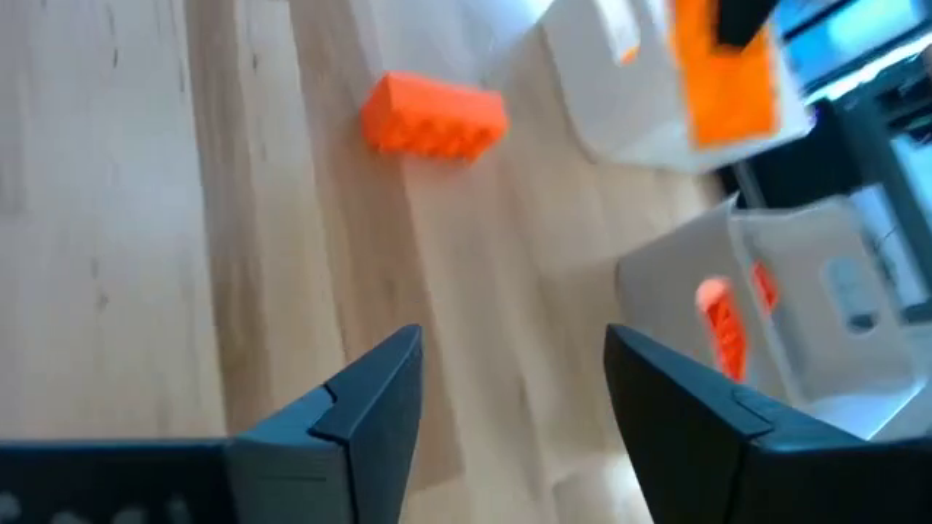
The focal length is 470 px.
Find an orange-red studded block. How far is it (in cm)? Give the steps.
Location: (428, 117)
Endpoints: (363, 109), (508, 123)
Apparent size = sqrt((508 - 363)^2 + (123 - 109)^2) = 146 px
Actual size: about 7.2 cm
Depth = focal length * actual size / apparent size = 470 * 7.2 / 146 = 23.2 cm
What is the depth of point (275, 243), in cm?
18.2
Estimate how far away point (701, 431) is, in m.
0.07
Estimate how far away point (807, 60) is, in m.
3.09
